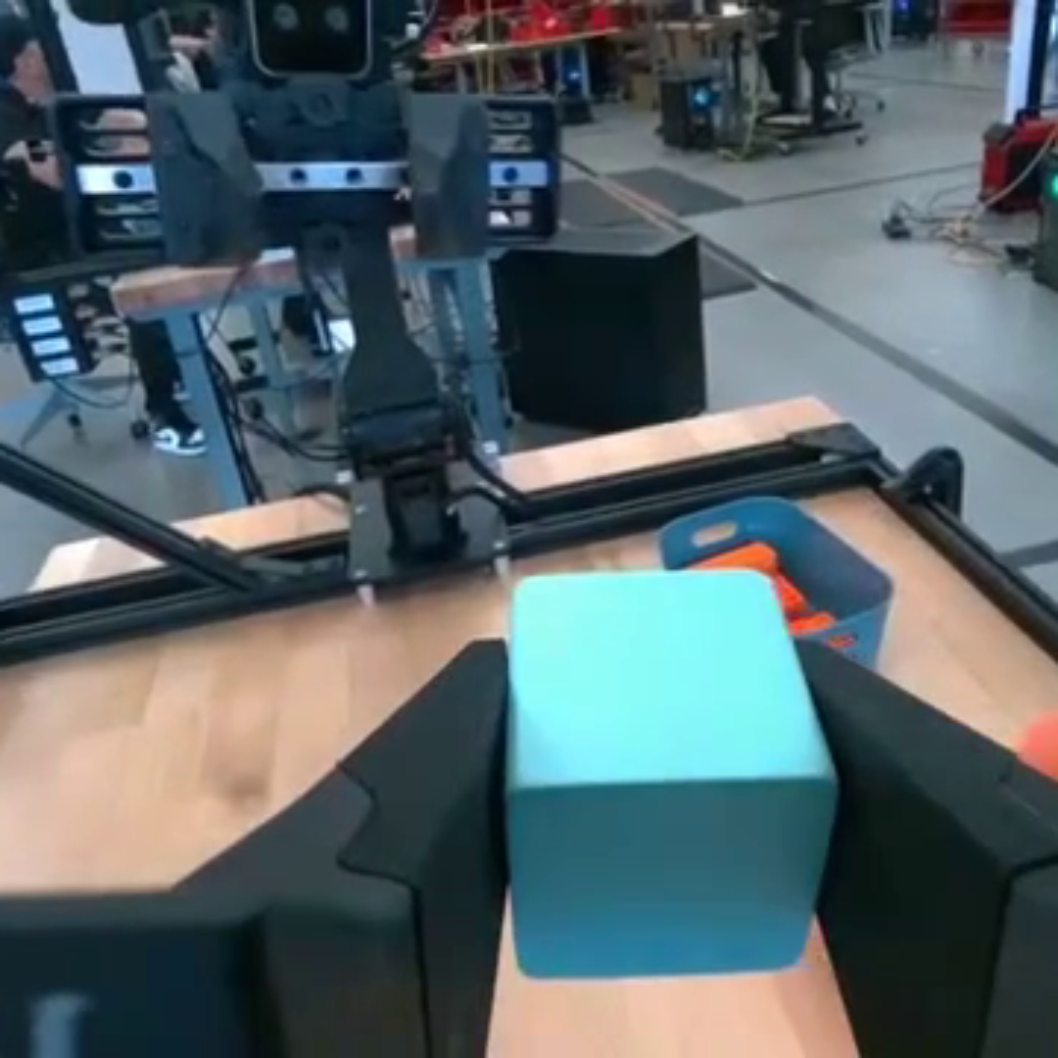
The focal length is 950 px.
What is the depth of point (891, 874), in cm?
7.6
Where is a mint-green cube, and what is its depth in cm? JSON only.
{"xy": [665, 756], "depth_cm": 8.4}
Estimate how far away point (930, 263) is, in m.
4.19
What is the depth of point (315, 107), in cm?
39.1
